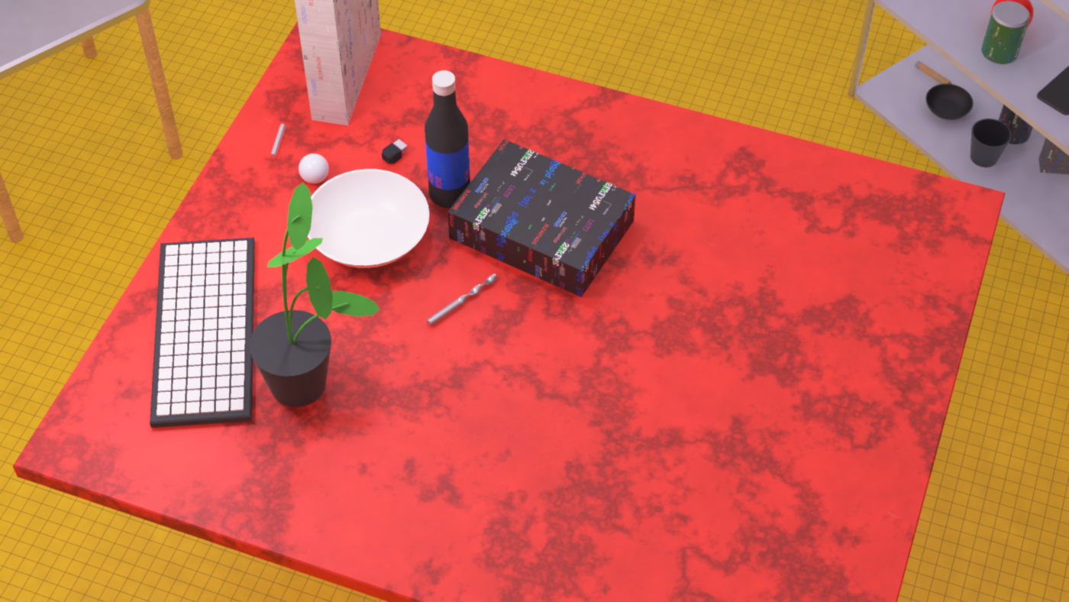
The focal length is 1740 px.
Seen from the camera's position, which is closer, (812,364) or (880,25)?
(812,364)

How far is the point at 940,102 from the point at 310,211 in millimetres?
2138

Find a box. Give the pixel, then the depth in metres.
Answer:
(541, 217), 2.390 metres

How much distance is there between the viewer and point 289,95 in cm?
261.0

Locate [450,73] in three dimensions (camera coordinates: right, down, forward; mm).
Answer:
(-112, -303, 2317)

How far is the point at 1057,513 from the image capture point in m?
3.209

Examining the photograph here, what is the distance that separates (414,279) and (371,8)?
461mm

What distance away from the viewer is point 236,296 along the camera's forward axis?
236.0cm

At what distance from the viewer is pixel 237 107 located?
150.54 inches

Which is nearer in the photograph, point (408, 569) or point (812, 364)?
point (408, 569)

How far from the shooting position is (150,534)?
3.177m

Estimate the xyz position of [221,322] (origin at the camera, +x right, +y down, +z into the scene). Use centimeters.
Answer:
(-42.0, 2.8, 233.3)

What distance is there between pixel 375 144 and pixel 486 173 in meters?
0.206

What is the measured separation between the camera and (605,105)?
2599 millimetres

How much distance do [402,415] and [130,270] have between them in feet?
4.777

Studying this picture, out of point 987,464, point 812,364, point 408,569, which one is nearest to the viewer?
point 408,569

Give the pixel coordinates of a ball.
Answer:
[313, 168]

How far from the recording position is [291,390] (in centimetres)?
222.3

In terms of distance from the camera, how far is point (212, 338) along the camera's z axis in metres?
2.317
